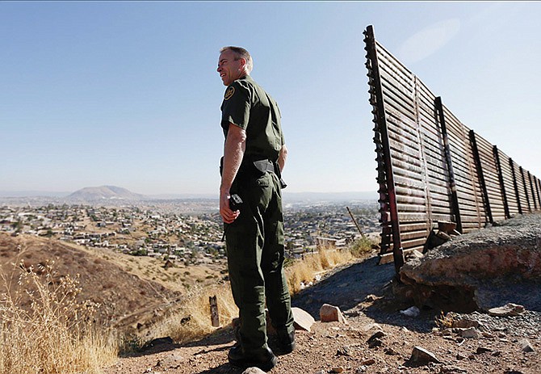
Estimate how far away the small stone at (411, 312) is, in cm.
343.6
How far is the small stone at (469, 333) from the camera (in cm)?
248.8
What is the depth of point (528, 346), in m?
2.102
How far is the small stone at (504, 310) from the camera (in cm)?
284.8
